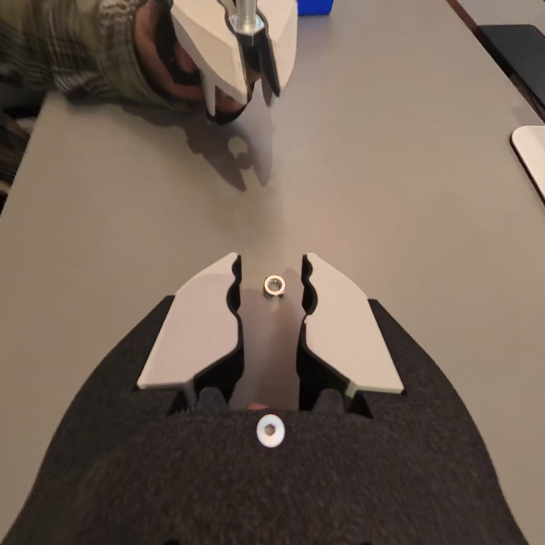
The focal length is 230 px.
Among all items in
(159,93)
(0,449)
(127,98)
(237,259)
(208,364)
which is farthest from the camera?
(127,98)

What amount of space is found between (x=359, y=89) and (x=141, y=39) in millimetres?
244

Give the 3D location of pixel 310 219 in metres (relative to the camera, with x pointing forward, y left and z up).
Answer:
(0.214, -0.036, 0.050)

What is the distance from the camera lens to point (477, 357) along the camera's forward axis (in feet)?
0.564

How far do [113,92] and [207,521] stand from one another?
1.184ft

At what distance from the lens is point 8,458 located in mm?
140

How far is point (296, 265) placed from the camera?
19.6 cm

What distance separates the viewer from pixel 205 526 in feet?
0.123

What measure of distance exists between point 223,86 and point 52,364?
0.212 m

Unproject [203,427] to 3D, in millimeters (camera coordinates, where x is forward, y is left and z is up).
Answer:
(49, 15, -33)

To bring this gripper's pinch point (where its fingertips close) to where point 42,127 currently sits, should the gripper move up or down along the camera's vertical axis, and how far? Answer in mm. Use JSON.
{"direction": "up", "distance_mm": 147}

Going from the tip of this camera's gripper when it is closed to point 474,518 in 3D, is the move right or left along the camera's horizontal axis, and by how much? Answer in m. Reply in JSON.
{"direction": "right", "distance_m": 0.034}

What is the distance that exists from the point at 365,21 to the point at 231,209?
0.396 metres

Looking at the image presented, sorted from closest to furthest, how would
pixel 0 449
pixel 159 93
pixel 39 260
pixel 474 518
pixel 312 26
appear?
pixel 474 518 → pixel 0 449 → pixel 39 260 → pixel 159 93 → pixel 312 26

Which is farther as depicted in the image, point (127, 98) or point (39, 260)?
point (127, 98)

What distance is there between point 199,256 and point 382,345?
16.1cm

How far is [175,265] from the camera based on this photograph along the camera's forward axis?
19.2cm

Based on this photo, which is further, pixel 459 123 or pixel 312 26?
pixel 312 26

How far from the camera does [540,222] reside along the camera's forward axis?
0.220m

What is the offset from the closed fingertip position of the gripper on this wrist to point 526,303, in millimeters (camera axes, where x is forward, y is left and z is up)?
(45, -210, -35)

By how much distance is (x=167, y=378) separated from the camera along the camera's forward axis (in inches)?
2.46

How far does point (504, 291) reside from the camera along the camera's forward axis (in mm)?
193

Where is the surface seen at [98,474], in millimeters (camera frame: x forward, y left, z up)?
(43, 32, -38)

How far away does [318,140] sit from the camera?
0.253 m

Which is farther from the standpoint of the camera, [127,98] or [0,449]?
[127,98]

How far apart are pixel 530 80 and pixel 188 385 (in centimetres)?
52.9

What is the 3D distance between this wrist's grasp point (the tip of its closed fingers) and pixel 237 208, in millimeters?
94
